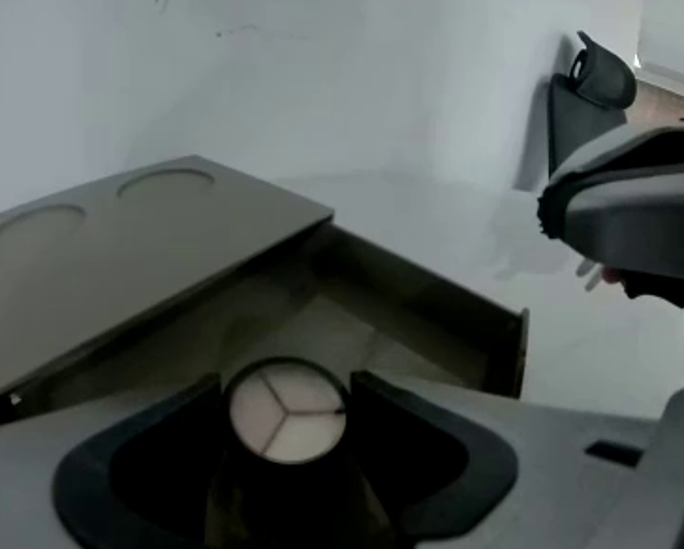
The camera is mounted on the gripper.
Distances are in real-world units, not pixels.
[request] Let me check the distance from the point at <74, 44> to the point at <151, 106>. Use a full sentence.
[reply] A straight line from the point at <74, 44> to the point at <151, 106> would be 10 centimetres long.
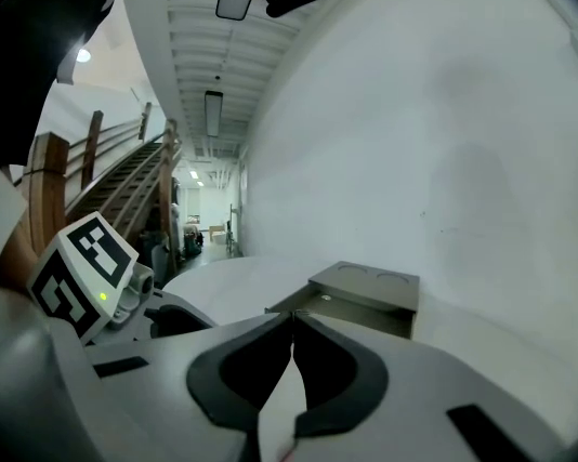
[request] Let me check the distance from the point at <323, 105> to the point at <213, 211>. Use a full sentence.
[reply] A straight line from the point at <323, 105> to the point at <213, 211> would be 376 centimetres long.
